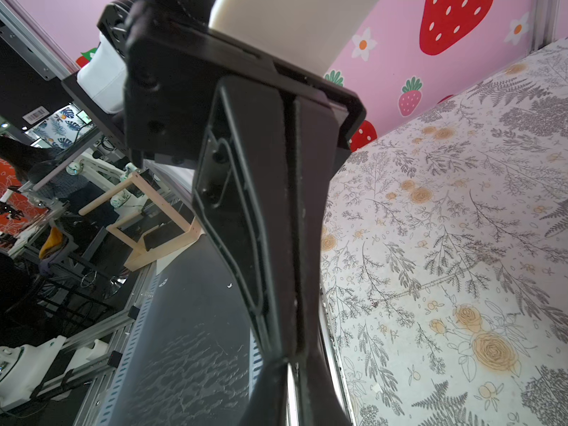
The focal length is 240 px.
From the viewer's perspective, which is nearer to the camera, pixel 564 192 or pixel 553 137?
pixel 564 192

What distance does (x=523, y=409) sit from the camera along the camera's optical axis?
238mm

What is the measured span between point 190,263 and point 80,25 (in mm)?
581

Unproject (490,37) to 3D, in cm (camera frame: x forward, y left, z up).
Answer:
(58.2, -52.3, 41.5)

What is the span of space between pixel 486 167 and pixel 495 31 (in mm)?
407

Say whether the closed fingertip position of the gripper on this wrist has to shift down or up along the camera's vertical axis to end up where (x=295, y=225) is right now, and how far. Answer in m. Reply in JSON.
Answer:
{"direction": "up", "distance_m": 0.045}

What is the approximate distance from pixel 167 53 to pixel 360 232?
0.459 metres

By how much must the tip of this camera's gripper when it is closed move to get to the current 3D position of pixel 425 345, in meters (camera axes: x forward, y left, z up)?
(0.216, -0.183, -0.113)

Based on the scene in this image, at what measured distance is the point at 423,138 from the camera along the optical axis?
0.558m

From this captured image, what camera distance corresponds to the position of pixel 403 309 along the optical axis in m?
0.352

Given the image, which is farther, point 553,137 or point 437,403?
point 553,137

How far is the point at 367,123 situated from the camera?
2.249 ft

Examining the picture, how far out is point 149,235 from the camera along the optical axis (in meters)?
0.808

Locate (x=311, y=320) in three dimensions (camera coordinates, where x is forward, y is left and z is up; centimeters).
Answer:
(7.4, -0.8, -3.1)

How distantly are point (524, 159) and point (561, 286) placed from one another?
0.226 meters

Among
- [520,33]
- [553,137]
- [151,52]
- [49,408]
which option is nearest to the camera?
[151,52]

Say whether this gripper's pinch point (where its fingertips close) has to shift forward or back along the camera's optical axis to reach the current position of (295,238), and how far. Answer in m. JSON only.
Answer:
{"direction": "back", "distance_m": 0.018}

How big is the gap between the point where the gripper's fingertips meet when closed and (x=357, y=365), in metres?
0.302

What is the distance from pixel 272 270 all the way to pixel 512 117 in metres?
0.643

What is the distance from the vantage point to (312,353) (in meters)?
0.075

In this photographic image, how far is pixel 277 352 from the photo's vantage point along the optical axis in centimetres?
7.2

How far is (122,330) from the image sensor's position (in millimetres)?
675

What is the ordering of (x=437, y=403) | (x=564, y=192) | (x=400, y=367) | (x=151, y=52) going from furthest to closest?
(x=564, y=192)
(x=400, y=367)
(x=437, y=403)
(x=151, y=52)

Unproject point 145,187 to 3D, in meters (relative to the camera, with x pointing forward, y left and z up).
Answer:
(0.673, 0.383, 0.066)

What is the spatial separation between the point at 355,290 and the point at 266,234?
0.377 meters

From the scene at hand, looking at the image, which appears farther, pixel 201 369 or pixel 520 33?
pixel 520 33

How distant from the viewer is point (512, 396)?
0.810ft
